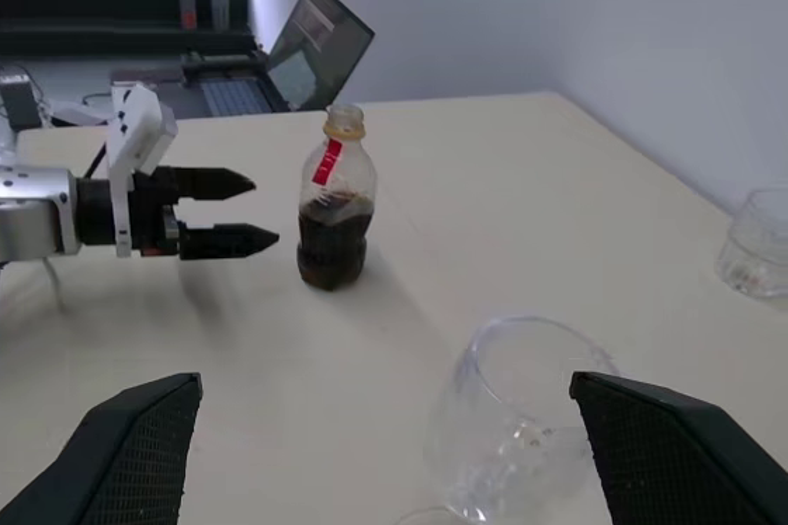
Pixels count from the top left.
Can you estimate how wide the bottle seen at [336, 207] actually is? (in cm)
Something like 5.9 cm.
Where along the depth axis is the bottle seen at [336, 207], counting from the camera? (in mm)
It's about 430 mm away.
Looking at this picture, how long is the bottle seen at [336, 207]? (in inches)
I'd guess 5.9 in.
